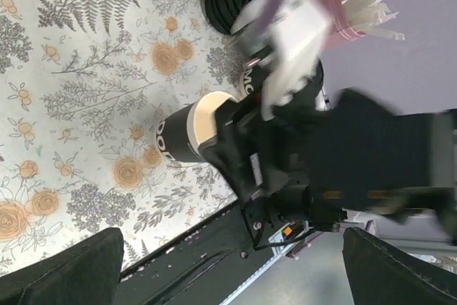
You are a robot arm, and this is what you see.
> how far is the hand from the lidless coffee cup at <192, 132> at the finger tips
Roughly 0.292 m
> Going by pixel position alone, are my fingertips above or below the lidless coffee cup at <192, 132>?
Below
